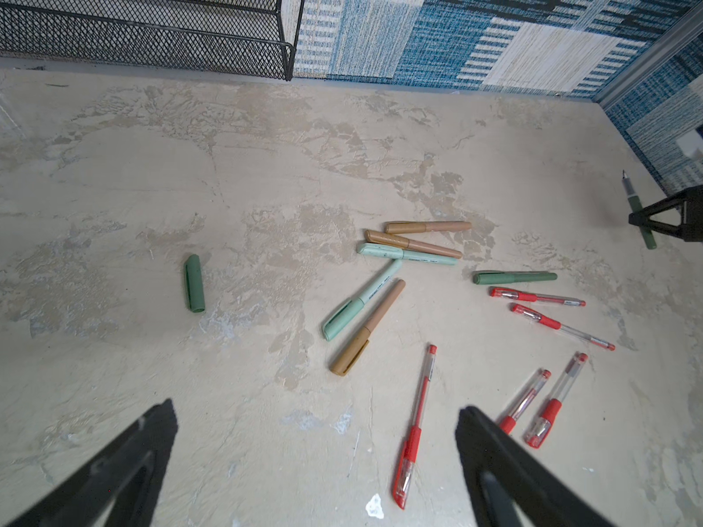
**Question:** sideways + vertical offset from gripper axis to the red pens at column 415, row 431
Measure in centimetres. Number only. Use signs: + is left and up.
**Answer:** -10.4, -19.2

**Question:** Is the green cap at column 195, row 284 sitting left or right of the fingertips?
**Answer:** left

**Question:** How far does the TCP still need to travel forward to reach the level of the green cap at column 195, row 284 in centimetres? Number only.
**Answer:** 20.0

**Question:** Teleop check — nudging the hand 6 cm forward, would it still be short of the red pens at column 415, row 431?
**Answer:** Yes

